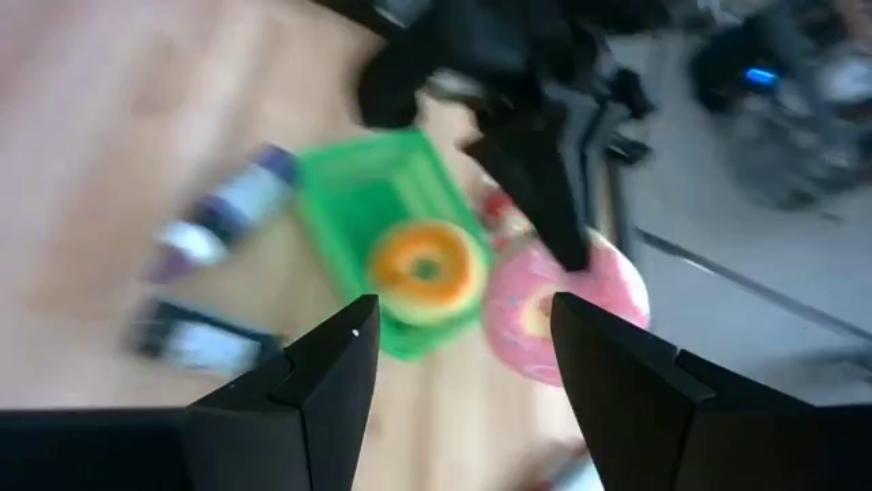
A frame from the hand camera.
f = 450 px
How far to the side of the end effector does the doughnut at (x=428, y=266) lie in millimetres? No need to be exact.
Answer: left by 15 millimetres
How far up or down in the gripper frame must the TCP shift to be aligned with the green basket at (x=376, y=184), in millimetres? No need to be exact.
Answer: down by 32 millimetres
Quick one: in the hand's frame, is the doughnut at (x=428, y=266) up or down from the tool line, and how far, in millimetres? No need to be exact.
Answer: down by 79 millimetres
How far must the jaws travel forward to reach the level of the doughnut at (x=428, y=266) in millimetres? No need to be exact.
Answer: 208 millimetres
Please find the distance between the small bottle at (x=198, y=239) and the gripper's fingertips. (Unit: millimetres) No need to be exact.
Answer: 220 millimetres
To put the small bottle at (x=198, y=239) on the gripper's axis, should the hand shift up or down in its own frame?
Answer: down
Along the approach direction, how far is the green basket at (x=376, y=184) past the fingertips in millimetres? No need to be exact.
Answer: 275 millimetres
